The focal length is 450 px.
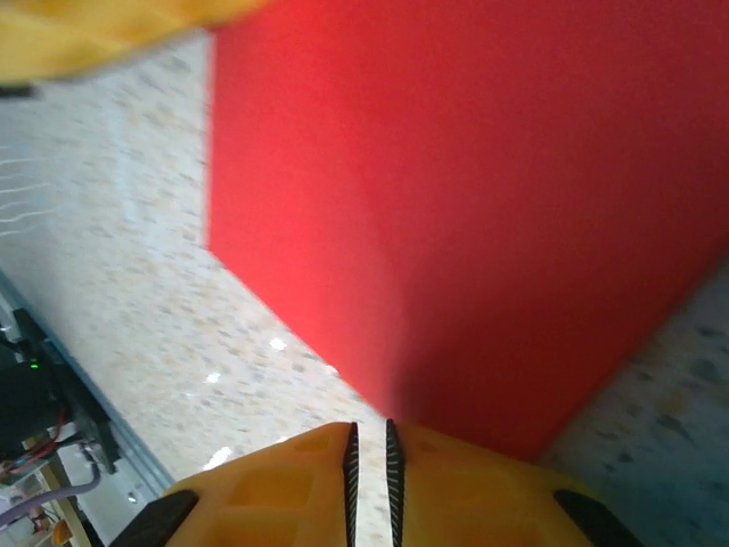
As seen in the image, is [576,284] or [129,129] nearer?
[576,284]

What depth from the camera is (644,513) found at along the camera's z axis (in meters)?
0.065

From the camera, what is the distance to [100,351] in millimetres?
272

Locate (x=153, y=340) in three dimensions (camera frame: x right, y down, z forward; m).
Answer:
(-0.093, 0.027, 0.194)

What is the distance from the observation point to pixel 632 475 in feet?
0.211

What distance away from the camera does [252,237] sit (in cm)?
11.1

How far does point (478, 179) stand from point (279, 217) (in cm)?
5.1

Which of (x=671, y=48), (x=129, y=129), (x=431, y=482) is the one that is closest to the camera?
(x=671, y=48)

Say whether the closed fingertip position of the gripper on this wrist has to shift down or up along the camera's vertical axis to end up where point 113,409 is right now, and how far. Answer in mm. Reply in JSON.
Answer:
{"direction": "down", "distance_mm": 58}

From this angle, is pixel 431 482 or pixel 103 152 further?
pixel 103 152

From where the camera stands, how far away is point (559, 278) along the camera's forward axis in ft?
0.202

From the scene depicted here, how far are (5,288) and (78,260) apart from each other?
14.04 inches

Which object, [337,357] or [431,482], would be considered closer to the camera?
[431,482]

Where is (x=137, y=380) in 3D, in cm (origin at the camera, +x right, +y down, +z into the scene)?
(-12.2, 5.4, 23.6)

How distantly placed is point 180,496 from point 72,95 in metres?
0.158

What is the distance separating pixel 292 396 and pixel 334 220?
0.060 meters

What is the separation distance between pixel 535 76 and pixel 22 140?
0.871 feet

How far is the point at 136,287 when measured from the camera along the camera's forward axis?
185mm

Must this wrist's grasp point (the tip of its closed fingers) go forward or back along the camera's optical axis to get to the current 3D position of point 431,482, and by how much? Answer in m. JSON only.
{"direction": "back", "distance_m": 0.028}

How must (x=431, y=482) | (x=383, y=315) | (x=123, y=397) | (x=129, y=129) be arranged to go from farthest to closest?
(x=123, y=397)
(x=129, y=129)
(x=383, y=315)
(x=431, y=482)

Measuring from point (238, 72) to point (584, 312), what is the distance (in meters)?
0.081

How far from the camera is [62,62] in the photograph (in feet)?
0.222

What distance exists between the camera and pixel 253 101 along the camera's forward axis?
9.2 cm

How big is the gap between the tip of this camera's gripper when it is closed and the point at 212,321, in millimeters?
76

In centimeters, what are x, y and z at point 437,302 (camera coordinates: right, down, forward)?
(1.2, 0.4, 7.8)

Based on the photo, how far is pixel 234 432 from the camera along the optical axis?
166 mm

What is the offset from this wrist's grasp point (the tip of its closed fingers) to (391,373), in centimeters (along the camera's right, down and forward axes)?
(0.4, -1.5, 0.0)
